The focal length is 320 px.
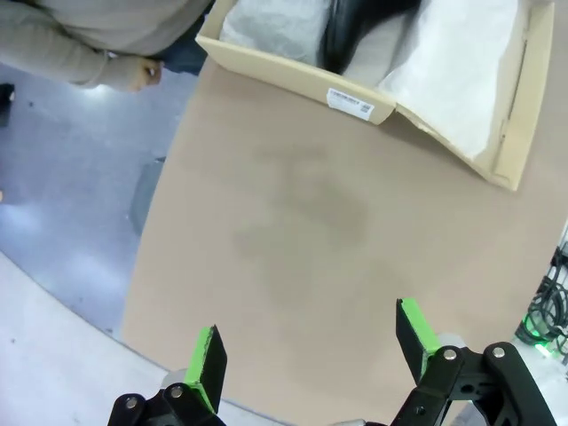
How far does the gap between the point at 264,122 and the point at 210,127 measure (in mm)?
73

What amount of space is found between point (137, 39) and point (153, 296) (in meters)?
0.442

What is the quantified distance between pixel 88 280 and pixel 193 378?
67.39 inches

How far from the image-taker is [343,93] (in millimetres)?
296

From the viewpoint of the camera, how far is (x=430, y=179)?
0.389 meters

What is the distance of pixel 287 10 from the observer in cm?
28.7

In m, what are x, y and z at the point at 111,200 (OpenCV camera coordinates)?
(-0.855, -0.145, 1.366)

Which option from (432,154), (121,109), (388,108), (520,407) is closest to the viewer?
(520,407)

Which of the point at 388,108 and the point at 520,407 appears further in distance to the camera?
the point at 388,108

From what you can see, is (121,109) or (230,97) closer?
(230,97)

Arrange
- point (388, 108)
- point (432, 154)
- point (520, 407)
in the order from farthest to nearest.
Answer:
point (432, 154)
point (388, 108)
point (520, 407)

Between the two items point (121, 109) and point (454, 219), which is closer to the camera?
point (454, 219)

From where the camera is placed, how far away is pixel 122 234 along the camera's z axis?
4.535 ft

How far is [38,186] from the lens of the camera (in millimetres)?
1402

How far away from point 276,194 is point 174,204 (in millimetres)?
147

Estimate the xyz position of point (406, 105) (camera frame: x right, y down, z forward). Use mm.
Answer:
(110, -120, 277)

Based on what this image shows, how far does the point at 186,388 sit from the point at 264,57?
284mm

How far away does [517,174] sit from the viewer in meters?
0.341

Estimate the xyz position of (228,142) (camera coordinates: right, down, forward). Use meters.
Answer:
(-0.082, -0.117, 0.409)

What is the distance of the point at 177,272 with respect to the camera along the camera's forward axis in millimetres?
448

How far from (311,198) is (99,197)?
4.464 ft

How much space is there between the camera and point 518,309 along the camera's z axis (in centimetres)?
40.1

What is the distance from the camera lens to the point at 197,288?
0.449m
